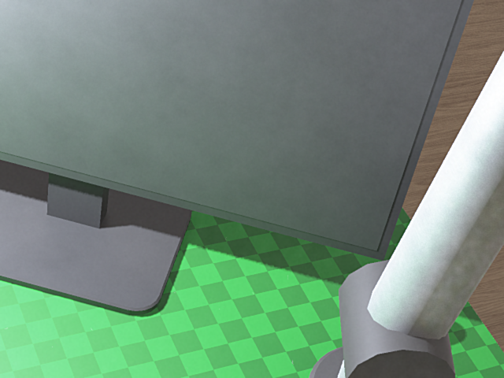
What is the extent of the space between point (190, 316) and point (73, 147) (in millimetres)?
195

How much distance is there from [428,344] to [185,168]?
11.29 inches

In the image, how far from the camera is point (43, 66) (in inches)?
38.80

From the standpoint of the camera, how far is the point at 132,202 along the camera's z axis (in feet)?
3.787

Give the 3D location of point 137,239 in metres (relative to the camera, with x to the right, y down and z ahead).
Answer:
(-0.115, 0.051, 1.117)

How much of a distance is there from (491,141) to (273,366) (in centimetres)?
37.2

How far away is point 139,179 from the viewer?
105.0cm

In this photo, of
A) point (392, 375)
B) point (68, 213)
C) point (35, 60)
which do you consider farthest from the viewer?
point (68, 213)

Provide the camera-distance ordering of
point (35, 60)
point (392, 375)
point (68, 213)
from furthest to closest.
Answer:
1. point (68, 213)
2. point (35, 60)
3. point (392, 375)

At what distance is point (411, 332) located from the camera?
2.893 feet

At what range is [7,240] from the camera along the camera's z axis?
1089 millimetres

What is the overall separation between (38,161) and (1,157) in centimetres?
3.8

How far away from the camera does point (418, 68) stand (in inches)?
35.65

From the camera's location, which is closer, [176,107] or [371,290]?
[371,290]

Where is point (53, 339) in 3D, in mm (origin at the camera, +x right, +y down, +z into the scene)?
(-182, 138, 1023)

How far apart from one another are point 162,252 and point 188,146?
146mm

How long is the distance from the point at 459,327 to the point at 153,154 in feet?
1.160

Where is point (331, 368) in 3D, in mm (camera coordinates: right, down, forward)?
(71, 162, 1005)

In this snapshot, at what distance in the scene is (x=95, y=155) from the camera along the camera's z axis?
104.2 cm

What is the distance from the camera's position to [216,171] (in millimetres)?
1023

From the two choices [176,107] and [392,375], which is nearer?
[392,375]

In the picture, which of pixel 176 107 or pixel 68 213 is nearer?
pixel 176 107

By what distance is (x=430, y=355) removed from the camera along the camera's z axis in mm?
878
